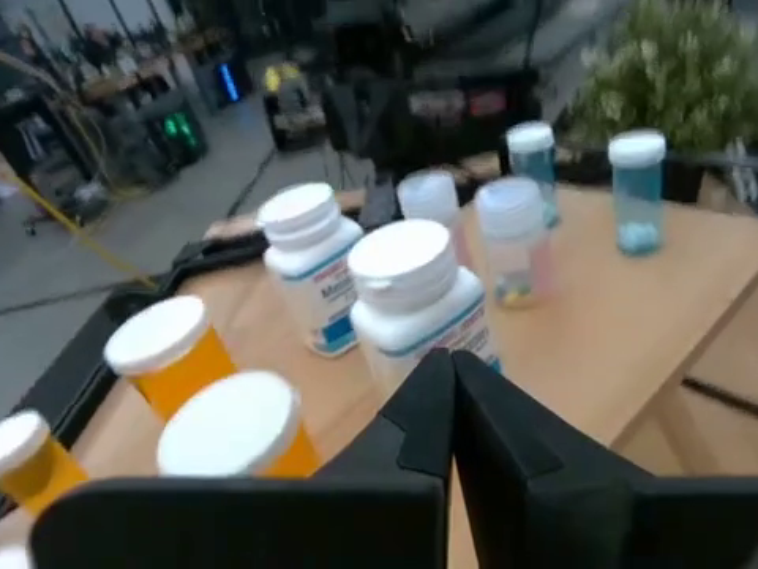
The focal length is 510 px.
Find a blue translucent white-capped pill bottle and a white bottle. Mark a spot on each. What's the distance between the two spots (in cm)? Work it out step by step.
Blue translucent white-capped pill bottle: at (637, 149), depth ≈ 25.3 cm
White bottle: at (420, 307), depth ≈ 18.7 cm
Gap in the image plane ≈ 13.3 cm
Depth gap = 25.3 − 18.7 = 6.6 cm
Distance = √(gap in the image plane² + depth gap²) = √(13.3² + 6.6²) = 14.8 cm
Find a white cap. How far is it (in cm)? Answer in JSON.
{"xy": [231, 429], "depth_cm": 16.0}
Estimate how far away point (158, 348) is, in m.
0.212
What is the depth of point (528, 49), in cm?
105.3
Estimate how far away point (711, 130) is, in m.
0.426
